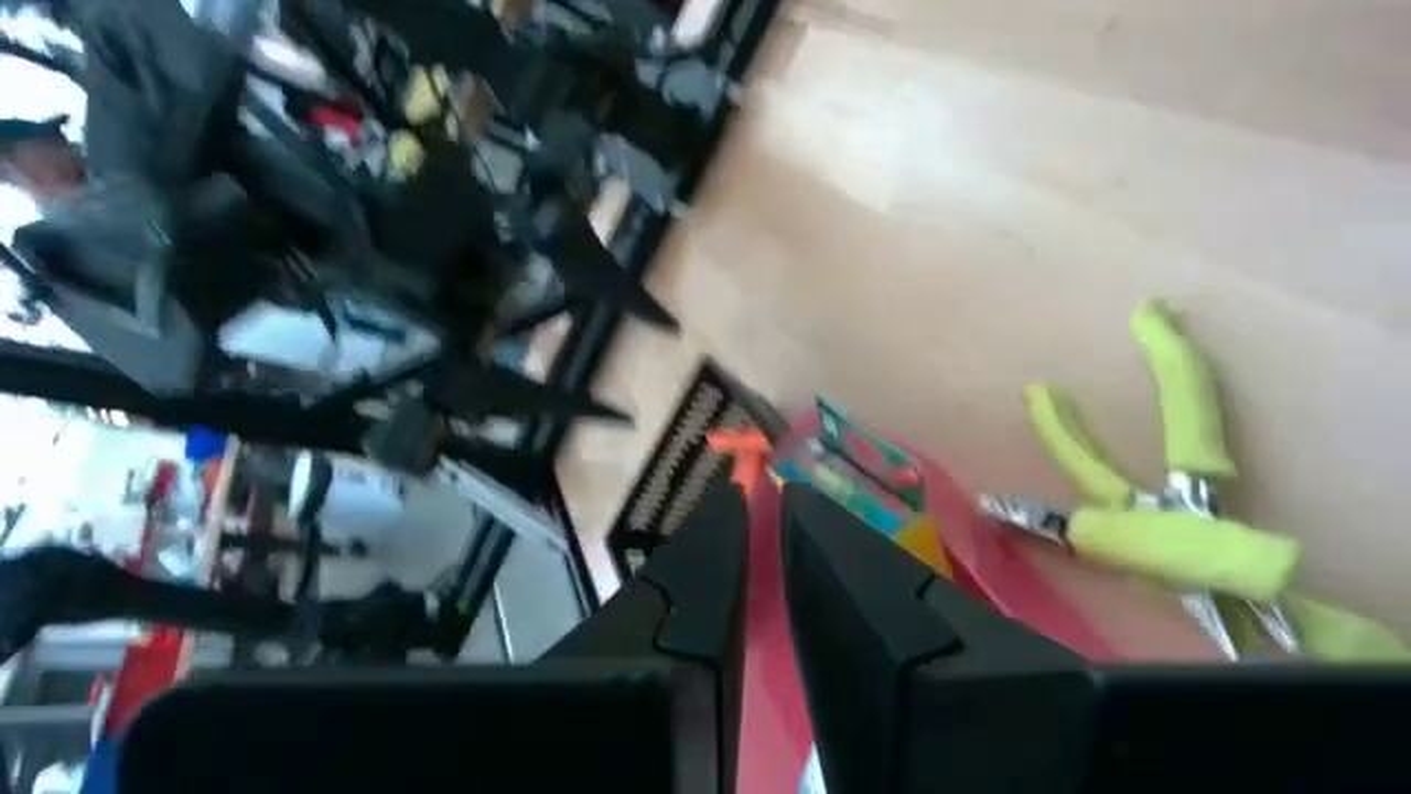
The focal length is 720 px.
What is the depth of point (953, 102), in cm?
40.2
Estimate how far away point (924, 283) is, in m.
0.39
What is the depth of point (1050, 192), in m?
0.34
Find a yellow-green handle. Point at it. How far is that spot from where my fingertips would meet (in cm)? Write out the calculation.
Where the fingertips would meet: at (772, 515), depth ~ 10.9 cm
Yellow-green handle: at (1193, 420), depth ~ 24.5 cm
Forward = object depth - fingertip depth = 24.5 - 10.9 = 13.6 cm
Right of the fingertips ~ 15.9 cm
Down from the fingertips ~ -0.9 cm
Distance = sqrt(forward**2 + right**2 + down**2) = sqrt(13.6**2 + 15.9**2 + (-0.9)**2) = 20.9 cm
